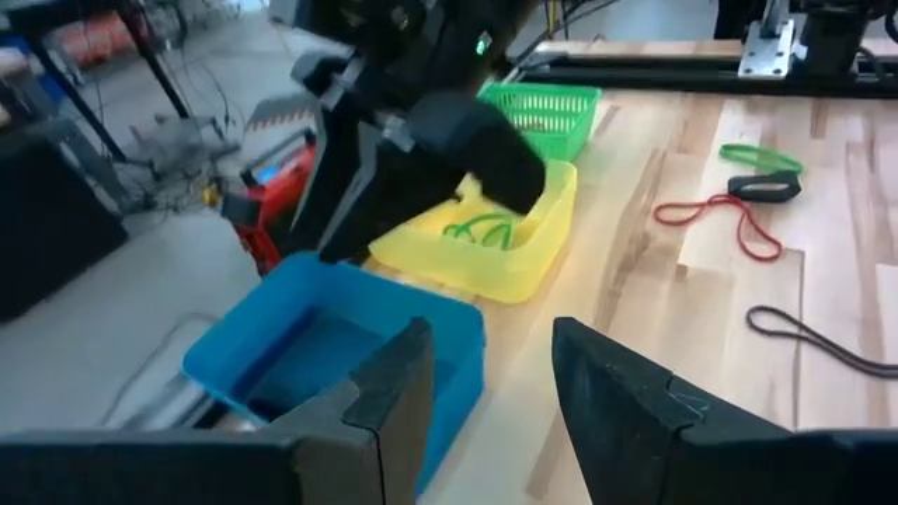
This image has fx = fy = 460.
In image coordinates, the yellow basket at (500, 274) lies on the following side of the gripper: right.
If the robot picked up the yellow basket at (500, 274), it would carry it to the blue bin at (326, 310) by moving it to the left in the frame.
